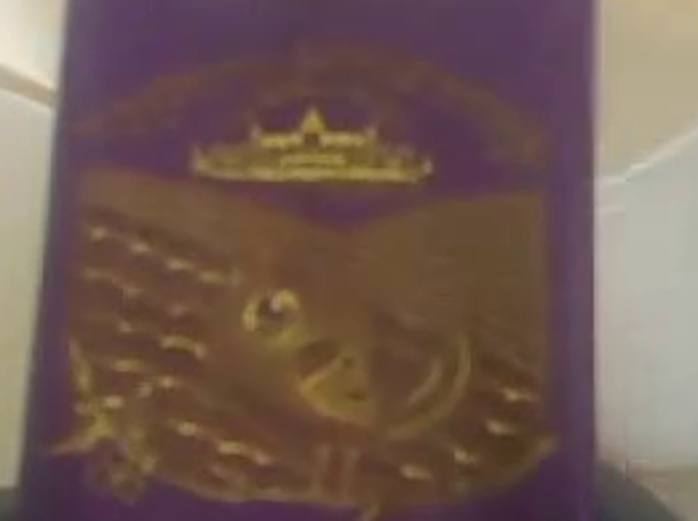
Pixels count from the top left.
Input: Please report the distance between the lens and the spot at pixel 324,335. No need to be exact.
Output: 4 inches
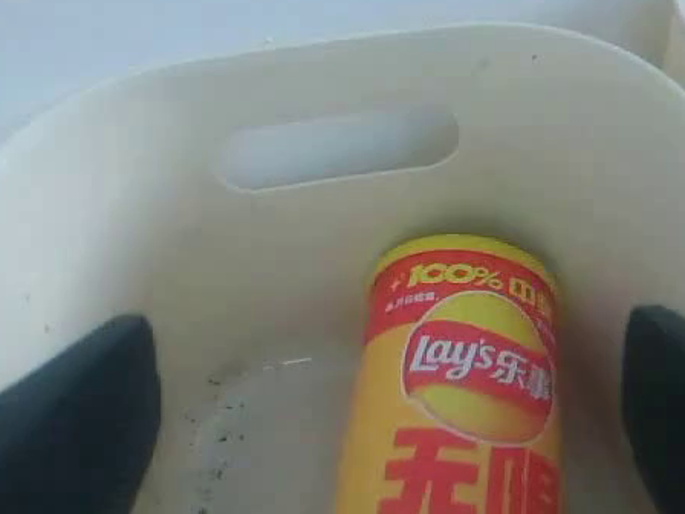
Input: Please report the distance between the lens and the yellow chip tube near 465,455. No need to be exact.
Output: 8 inches
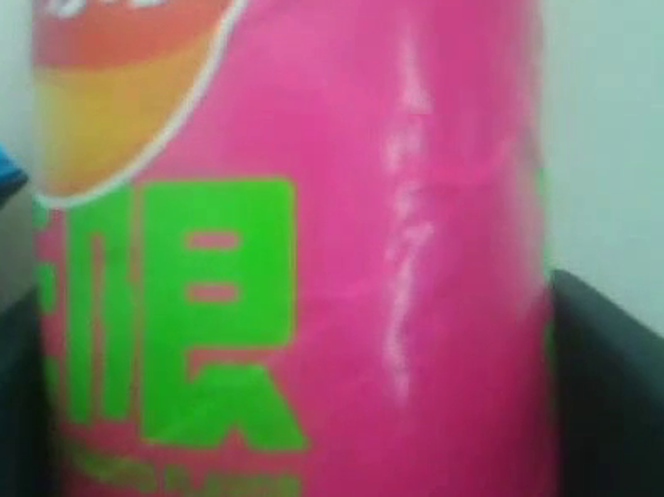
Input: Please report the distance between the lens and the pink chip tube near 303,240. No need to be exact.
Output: 3 inches
